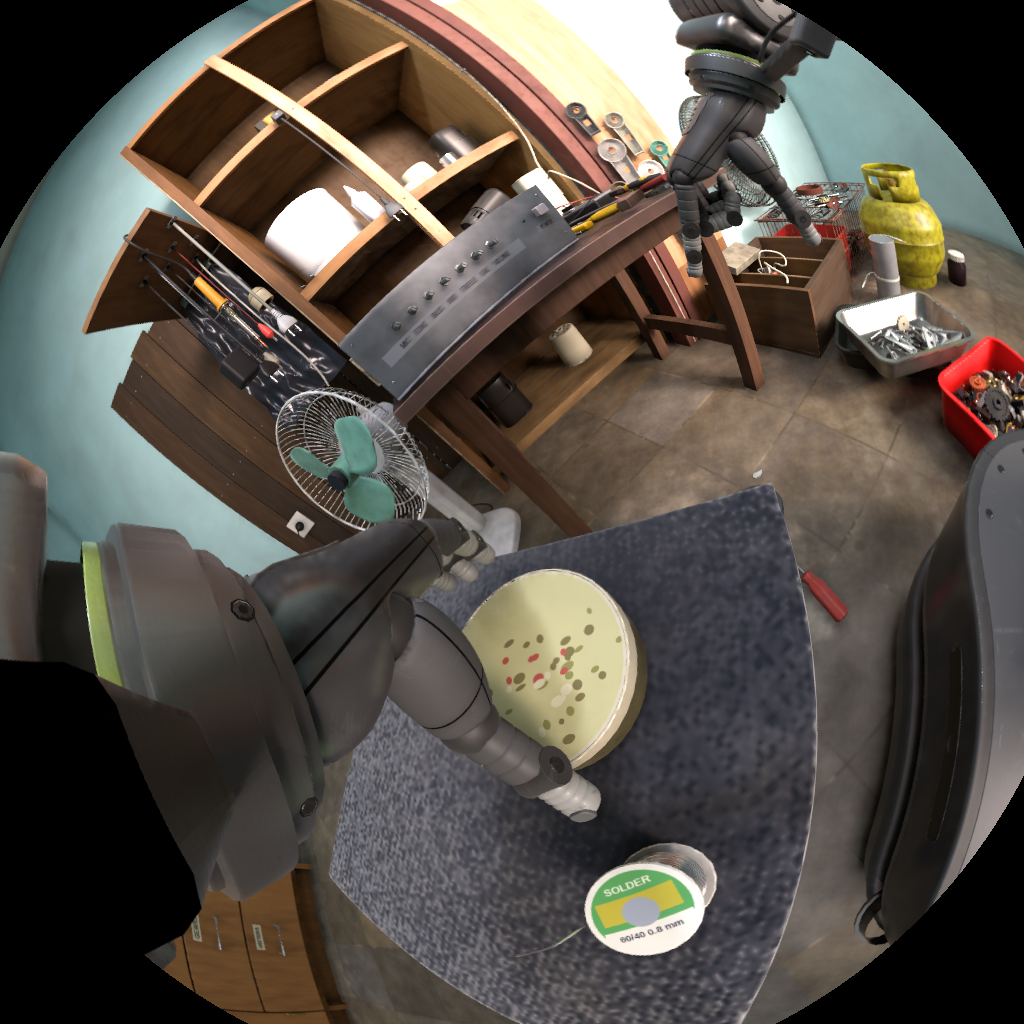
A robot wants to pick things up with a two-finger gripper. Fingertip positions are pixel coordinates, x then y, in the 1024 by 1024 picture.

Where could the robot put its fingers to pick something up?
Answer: [[597, 851], [727, 921]]

